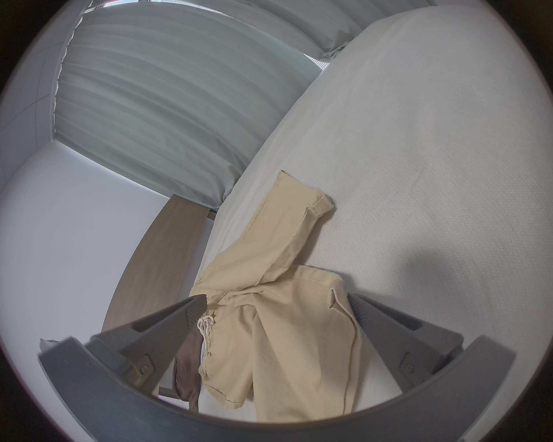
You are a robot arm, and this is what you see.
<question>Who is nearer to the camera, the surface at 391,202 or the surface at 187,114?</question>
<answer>surface at 391,202</answer>
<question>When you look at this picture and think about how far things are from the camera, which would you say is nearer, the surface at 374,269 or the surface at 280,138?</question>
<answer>surface at 374,269</answer>
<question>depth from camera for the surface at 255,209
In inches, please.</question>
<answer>16.8</answer>
